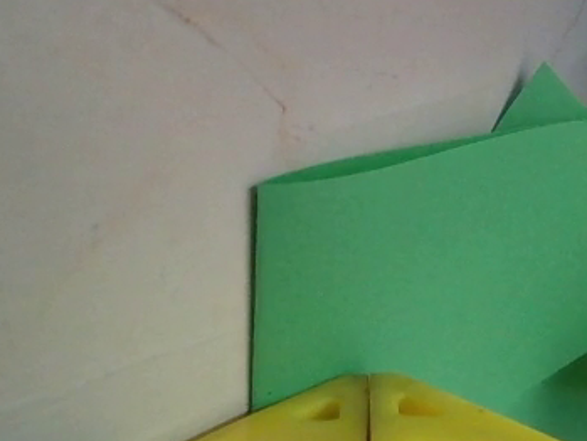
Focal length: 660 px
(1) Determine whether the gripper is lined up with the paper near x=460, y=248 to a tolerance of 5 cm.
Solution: yep
